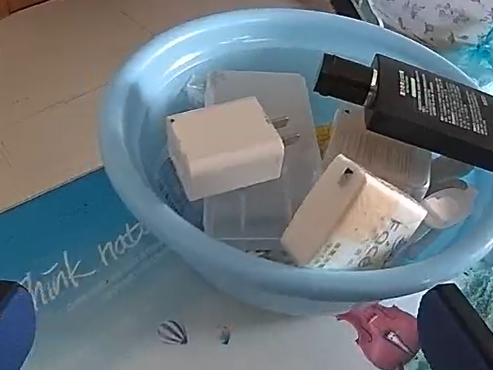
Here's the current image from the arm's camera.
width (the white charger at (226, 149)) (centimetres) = 4.9
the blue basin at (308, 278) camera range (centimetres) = 20.0
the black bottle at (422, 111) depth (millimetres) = 257
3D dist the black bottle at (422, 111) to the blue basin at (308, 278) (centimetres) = 11.8
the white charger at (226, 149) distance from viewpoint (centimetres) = 21.9
